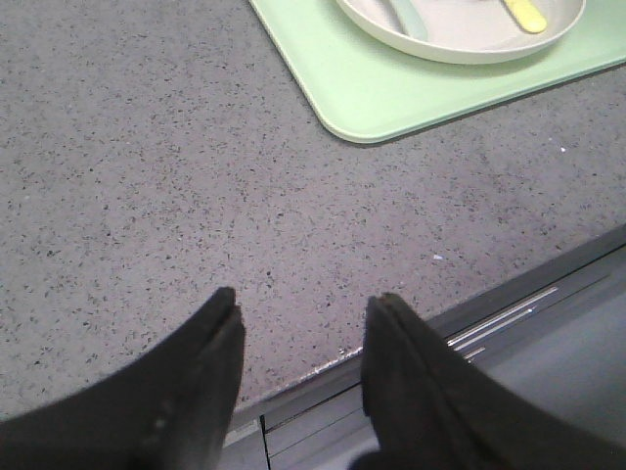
Camera-to-spot at (109, 309) range? Roughly is fine.
Answer:
265 millimeters
How far into the scene is the spot at (118, 22), counting from the camera? Roughly is fine.
Answer:
395 millimeters
Please report the distance between the lens and the spot at (424, 86). Roughly is fine.
Answer:
368 millimeters
Let me know the depth of the spot at (391, 110). Roughly is fine.
Answer:
354 millimeters
Who is nearer to the camera, the spot at (284, 219) or the spot at (348, 346)?
Answer:
the spot at (348, 346)
